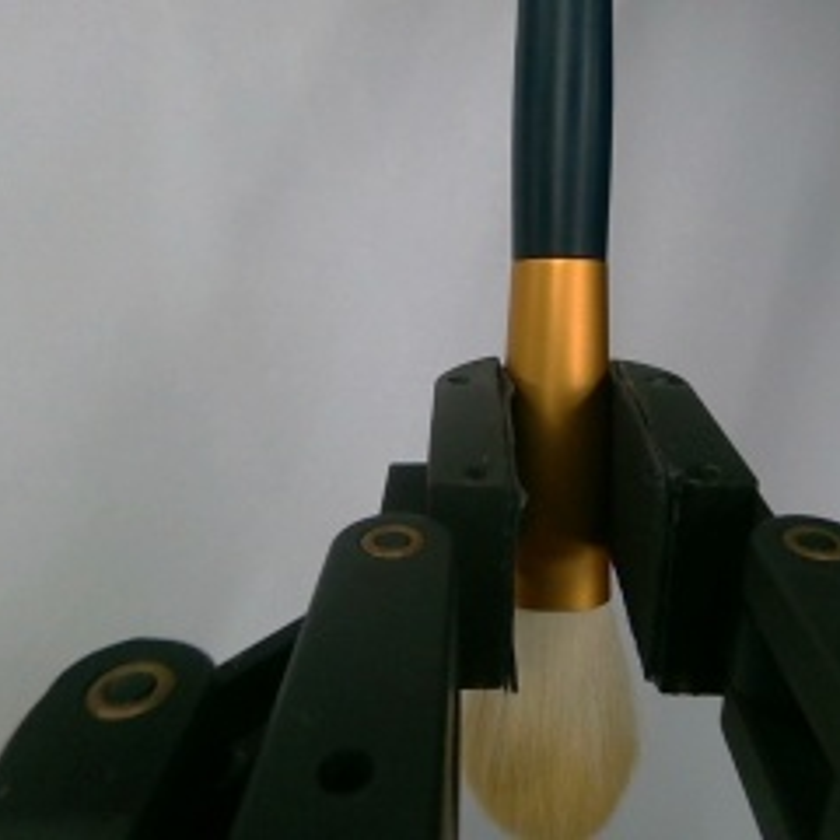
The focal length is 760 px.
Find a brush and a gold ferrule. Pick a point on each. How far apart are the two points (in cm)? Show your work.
Brush: at (547, 729), depth ≈ 8.9 cm
Gold ferrule: at (558, 288), depth ≈ 8.3 cm
Difference across the image ≈ 5.1 cm
Depth difference = 8.9 - 8.3 = 0.6 cm
Straight-line distance = sqrt(difference across the image^2 + depth difference^2) = sqrt(5.1^2 + 0.6^2) = 5.1 cm
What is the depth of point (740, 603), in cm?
7.3
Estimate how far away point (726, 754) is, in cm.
20.2
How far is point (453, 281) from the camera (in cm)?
21.5
